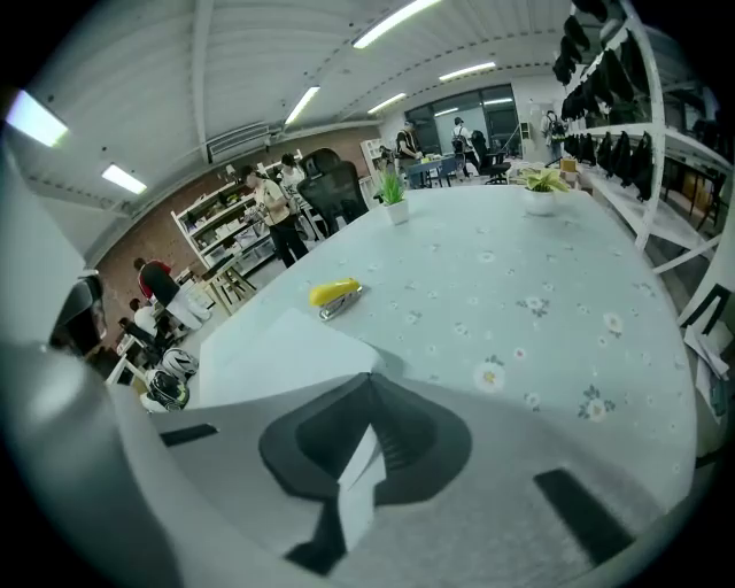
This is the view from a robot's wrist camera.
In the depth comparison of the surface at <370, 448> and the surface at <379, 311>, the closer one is the surface at <370, 448>.
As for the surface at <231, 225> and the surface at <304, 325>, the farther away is the surface at <231, 225>.
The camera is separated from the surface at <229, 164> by 2758 mm.
